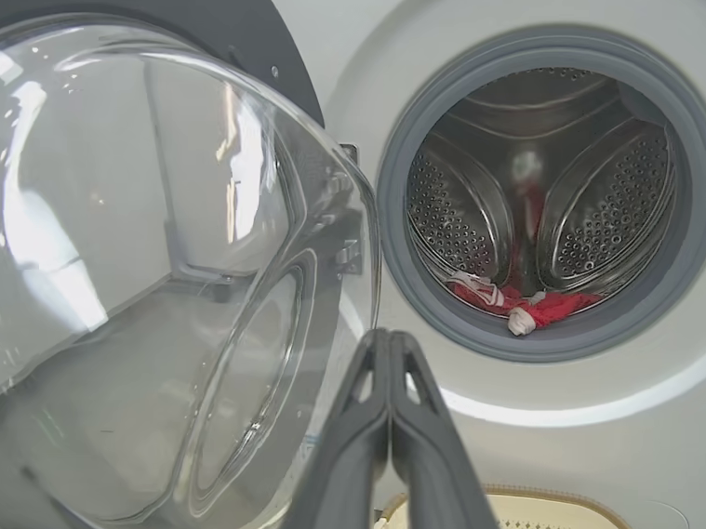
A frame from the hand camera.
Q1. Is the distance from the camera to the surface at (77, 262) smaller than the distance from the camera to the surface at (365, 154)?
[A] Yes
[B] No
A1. A

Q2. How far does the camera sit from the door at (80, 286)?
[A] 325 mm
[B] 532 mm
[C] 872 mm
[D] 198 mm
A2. D

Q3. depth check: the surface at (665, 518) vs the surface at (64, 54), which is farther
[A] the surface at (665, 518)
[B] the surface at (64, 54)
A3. A

